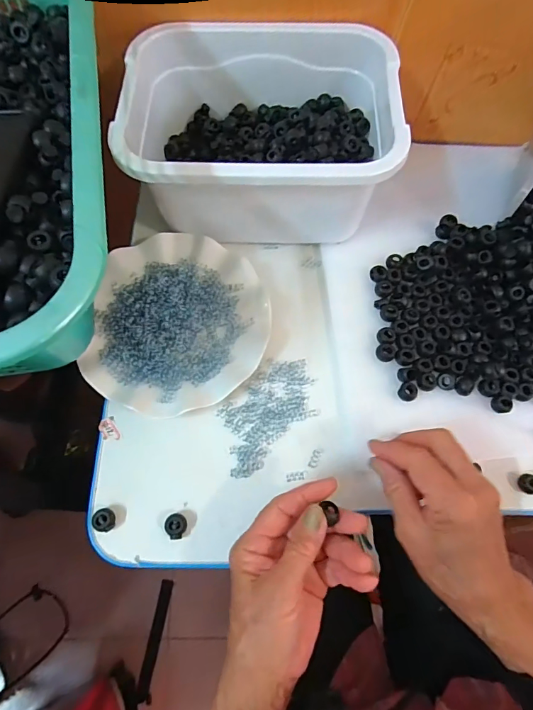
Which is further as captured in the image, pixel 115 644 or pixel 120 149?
pixel 115 644

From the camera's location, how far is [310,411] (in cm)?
38.4

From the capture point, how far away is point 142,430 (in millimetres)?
372

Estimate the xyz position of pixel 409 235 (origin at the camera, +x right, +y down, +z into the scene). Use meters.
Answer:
(0.160, -0.133, 0.455)

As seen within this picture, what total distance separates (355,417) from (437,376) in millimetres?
87

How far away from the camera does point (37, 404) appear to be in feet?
1.628

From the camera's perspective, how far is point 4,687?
32.31 inches

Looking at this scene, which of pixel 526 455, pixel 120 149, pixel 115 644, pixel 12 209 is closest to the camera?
pixel 12 209

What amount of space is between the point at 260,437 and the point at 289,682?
0.176 metres

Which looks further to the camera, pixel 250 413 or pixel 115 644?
pixel 115 644

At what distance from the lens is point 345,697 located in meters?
0.387

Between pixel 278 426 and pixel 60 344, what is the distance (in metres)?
0.196

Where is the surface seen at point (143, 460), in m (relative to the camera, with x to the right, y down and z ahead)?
(-0.110, 0.094, 0.363)

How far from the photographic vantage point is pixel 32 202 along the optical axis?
26.2 cm

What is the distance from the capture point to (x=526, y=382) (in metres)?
0.390

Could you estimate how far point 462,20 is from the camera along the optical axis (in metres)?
0.400

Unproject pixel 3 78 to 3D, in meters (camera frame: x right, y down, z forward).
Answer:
(-0.209, -0.220, 0.324)

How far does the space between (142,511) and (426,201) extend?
449mm

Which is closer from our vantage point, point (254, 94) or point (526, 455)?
point (526, 455)

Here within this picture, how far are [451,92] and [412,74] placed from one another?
0.055 meters

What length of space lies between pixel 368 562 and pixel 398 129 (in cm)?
34.3

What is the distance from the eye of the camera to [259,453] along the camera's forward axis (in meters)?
0.366

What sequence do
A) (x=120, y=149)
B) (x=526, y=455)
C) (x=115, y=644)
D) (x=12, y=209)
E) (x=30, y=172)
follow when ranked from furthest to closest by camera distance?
(x=115, y=644) → (x=526, y=455) → (x=120, y=149) → (x=30, y=172) → (x=12, y=209)
